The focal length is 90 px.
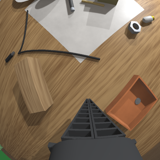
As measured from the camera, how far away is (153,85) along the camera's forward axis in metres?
0.20

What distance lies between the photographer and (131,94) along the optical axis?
0.687ft

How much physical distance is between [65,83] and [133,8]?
310 mm

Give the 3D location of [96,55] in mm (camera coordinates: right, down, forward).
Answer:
(41, -60, 211)

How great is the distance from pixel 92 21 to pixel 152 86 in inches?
9.97

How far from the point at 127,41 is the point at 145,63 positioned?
80 mm

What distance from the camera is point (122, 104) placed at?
0.21 m

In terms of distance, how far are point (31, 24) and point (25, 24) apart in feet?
0.11

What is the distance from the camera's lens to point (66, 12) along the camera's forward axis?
20.4cm

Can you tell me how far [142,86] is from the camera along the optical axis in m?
0.20

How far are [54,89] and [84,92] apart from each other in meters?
0.08

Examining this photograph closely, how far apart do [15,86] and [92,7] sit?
1.105ft

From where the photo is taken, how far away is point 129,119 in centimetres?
21.7

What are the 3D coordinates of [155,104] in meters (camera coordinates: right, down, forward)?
(0.244, 0.076, 0.206)

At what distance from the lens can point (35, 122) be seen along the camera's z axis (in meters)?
0.25

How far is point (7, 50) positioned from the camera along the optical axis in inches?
9.29

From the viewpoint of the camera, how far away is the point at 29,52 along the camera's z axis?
0.746 ft

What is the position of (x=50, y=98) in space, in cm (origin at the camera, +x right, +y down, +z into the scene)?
(-7.9, 4.8, 22.6)
